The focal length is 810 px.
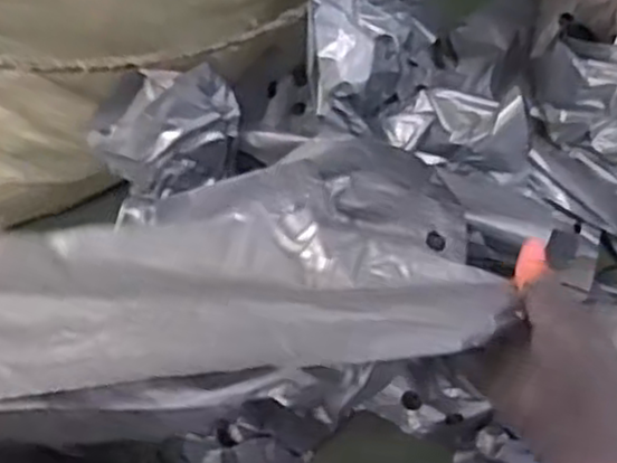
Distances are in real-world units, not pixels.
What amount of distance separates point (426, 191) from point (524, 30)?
368mm

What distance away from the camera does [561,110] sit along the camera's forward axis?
85.6cm

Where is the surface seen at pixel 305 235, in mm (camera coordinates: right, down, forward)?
(-1, 3, 493)

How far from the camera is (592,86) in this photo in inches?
32.12

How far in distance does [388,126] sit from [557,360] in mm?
397

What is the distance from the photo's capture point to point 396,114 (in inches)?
31.58

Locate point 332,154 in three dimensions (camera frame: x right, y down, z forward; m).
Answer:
(0.022, -0.063, 0.690)

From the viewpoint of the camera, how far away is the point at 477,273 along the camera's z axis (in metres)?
0.486

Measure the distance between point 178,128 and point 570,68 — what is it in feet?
1.310

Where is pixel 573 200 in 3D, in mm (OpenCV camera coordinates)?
(262, -30, 781)

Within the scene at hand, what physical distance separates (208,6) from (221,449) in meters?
0.392

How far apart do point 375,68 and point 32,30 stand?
0.293m

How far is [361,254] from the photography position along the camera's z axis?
19.23 inches

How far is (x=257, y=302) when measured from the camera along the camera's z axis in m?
0.426

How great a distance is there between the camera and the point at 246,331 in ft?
1.342

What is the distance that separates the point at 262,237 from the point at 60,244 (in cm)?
11.4

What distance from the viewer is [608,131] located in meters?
0.837

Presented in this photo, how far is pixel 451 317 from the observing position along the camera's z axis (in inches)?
17.72
